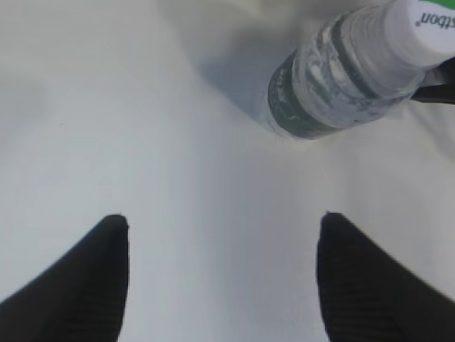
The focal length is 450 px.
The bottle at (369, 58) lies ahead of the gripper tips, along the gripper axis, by 4.0 inches.
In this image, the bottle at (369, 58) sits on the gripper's right.
